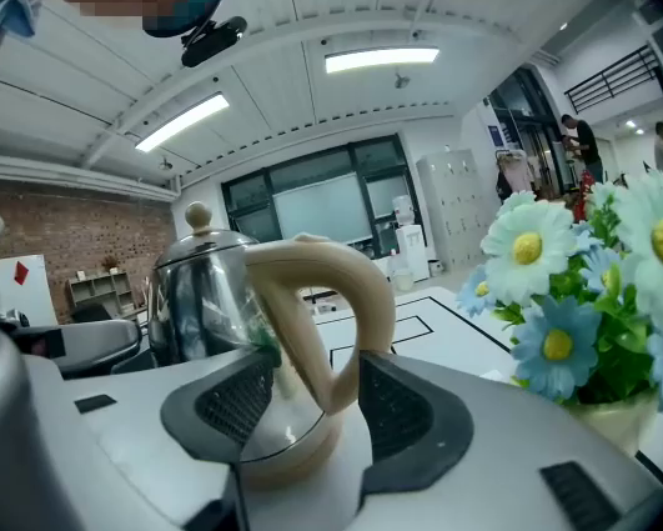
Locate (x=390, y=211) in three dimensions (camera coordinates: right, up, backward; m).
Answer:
(1.077, 0.968, -3.319)

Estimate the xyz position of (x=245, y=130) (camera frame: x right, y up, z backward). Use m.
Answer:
(-1.259, 2.038, -2.283)

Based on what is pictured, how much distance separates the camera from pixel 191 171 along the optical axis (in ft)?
9.114

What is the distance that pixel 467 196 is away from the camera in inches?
99.36

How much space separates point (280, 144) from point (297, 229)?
1.523 m

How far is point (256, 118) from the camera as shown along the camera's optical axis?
2.102 metres

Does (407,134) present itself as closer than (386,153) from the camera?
Yes

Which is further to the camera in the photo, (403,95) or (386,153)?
(386,153)

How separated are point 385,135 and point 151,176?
4.397 metres

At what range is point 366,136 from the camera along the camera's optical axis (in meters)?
3.055

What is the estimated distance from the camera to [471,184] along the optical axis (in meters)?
2.496

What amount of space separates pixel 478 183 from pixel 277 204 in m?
3.463

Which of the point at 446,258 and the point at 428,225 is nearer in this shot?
the point at 446,258

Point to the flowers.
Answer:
(584,281)

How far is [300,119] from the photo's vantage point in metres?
2.453

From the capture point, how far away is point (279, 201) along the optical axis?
3296mm

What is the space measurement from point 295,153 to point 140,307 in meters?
3.556

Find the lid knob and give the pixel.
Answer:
[199,215]

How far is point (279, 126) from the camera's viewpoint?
8.135 feet
